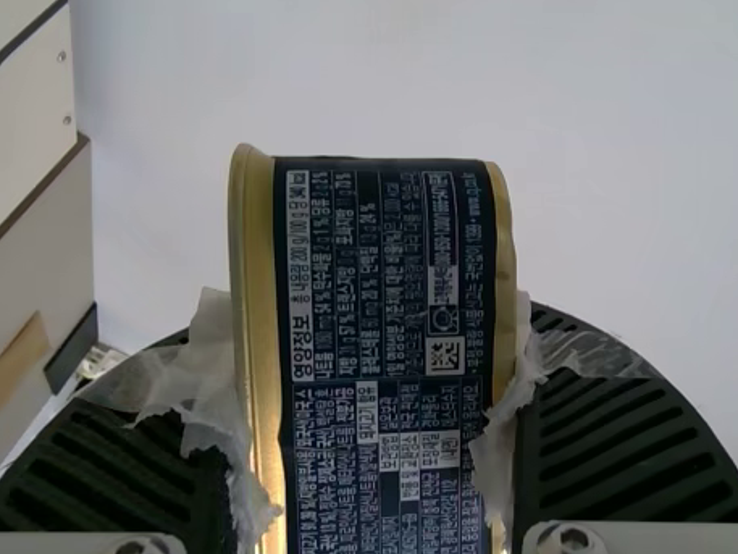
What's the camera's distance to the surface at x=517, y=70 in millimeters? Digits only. 606
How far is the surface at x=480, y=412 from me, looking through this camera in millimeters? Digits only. 104
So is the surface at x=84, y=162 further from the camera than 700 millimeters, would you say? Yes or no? yes
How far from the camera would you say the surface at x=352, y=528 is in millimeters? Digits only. 106
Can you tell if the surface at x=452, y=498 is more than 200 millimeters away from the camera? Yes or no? no
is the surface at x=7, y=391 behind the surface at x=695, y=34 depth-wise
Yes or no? yes
